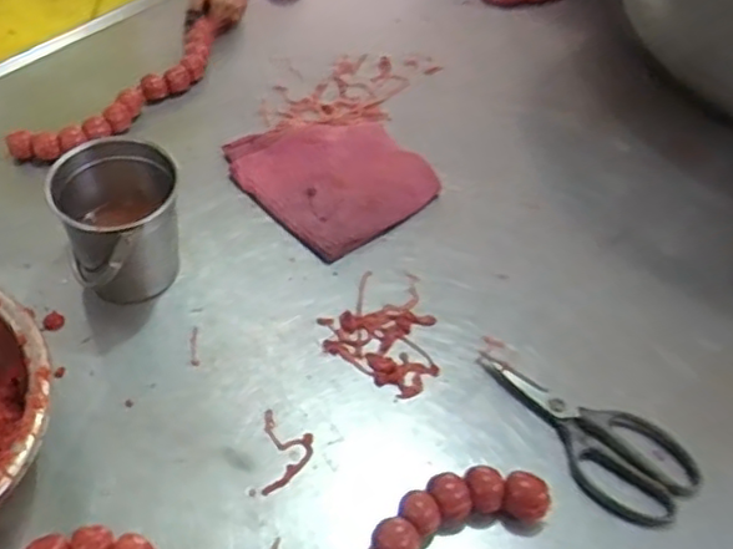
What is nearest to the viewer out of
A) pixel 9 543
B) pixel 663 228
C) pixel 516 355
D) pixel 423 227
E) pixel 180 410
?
pixel 9 543

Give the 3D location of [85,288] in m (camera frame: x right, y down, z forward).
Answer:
(-0.300, 0.015, 0.772)

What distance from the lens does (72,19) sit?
3.476ft

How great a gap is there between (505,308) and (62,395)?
0.442m

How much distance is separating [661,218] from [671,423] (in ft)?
1.004

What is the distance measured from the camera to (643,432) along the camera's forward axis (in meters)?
0.733

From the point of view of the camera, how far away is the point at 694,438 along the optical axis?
0.732 metres

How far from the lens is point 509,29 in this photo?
1111 millimetres

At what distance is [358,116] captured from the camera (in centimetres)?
99.9

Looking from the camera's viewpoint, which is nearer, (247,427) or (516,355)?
(247,427)

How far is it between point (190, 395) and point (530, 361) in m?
0.325

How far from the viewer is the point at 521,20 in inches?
43.14

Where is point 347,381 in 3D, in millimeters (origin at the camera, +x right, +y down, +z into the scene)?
(-22, 103, 743)

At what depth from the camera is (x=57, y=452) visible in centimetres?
65.3

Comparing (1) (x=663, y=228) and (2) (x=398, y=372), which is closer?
(2) (x=398, y=372)

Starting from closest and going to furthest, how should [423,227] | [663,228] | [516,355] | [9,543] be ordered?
[9,543], [516,355], [423,227], [663,228]

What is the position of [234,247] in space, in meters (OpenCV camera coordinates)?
(-0.148, -0.030, 0.832)

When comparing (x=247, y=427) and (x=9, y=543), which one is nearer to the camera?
(x=9, y=543)

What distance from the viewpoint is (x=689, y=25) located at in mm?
969

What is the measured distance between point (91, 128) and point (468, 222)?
0.461m

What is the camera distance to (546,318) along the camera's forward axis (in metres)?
0.785

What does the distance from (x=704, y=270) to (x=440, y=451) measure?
41.3 centimetres

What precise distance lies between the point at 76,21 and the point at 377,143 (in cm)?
50.1
